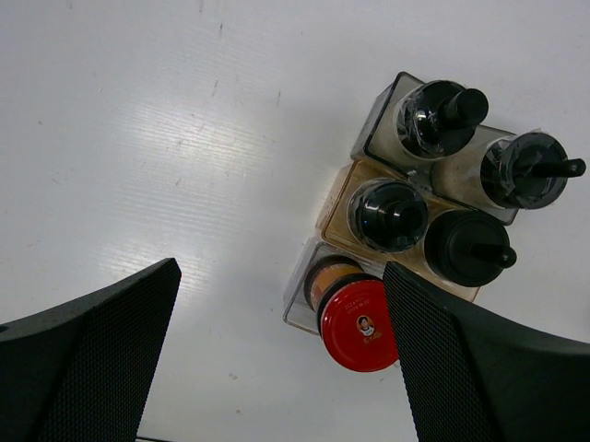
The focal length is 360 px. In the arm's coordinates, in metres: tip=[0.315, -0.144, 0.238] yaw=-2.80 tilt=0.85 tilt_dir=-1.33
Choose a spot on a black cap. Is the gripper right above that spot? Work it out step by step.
Black cap: at (467, 250)
Going straight down, the gripper lands at: (266, 231)
Error right in the picture ~ 0.152 m
Error up in the picture ~ -0.007 m
Picture right, in the arm's axes = (cos(yaw), sin(yaw)) = (cos(-2.80), sin(-2.80)) = (-0.942, -0.335)
Picture up, in the arm's axes = (-sin(yaw), cos(yaw)) = (0.335, -0.942)
Move = error right * picture right + error up * picture up = 0.152 * (-0.942, -0.335) + (-0.007) * (0.335, -0.942) = (-0.146, -0.044) m
New position = tip + move = (0.315, -0.144) + (-0.146, -0.044) = (0.169, -0.188) m
Length of the move = sqrt((-0.146)**2 + (-0.044)**2) = 0.152 m
Lined up (within 0.02 m)? 0.152 >= 0.02, so no
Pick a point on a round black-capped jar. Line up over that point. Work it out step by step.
Round black-capped jar: at (388, 212)
Going straight down, the gripper lands at: (266, 231)
Error right in the picture ~ 0.084 m
Error up in the picture ~ 0.022 m
Picture right, in the arm's axes = (cos(yaw), sin(yaw)) = (cos(-2.80), sin(-2.80)) = (-0.942, -0.335)
Picture up, in the arm's axes = (-sin(yaw), cos(yaw)) = (0.335, -0.942)
Move = error right * picture right + error up * picture up = 0.084 * (-0.942, -0.335) + 0.022 * (0.335, -0.942) = (-0.072, -0.049) m
New position = tip + move = (0.315, -0.144) + (-0.072, -0.049) = (0.243, -0.193) m
Length of the move = sqrt((-0.072)**2 + (-0.049)**2) = 0.087 m
Lined up before the move (within 0.02 m)? 0.087 >= 0.02, so no
